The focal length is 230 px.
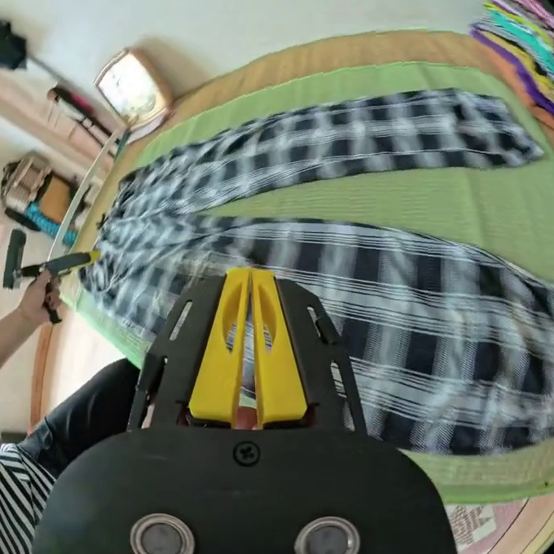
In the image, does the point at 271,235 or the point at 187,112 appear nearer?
the point at 271,235

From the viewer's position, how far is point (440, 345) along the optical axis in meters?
0.158

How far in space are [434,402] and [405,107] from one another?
14.02 inches

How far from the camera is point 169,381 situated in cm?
6.1

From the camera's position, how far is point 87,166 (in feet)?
3.851

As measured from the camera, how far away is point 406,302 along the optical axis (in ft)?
0.598

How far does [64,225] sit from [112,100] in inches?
21.28

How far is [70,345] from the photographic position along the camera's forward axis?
1.483 m

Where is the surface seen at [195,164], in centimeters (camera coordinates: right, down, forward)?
(-15.9, -22.6, 40.1)

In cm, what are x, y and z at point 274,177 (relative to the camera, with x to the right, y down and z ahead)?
(-0.1, -13.7, 29.7)

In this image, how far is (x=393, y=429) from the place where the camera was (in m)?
0.148

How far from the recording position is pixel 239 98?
435 mm

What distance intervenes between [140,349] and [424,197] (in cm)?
40.9

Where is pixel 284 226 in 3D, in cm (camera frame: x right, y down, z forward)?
(0.9, -5.8, 26.1)

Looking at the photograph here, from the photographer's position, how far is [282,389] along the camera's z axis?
65mm

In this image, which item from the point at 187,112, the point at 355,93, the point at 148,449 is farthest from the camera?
the point at 187,112

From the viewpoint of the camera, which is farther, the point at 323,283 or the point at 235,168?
the point at 235,168

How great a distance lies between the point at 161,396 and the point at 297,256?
20.1cm

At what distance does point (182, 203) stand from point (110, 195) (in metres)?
0.442

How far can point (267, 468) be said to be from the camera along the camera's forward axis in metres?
0.041

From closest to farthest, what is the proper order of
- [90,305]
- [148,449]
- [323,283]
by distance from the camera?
[148,449], [323,283], [90,305]

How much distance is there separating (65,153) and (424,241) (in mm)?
2009

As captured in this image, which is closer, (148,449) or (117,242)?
(148,449)
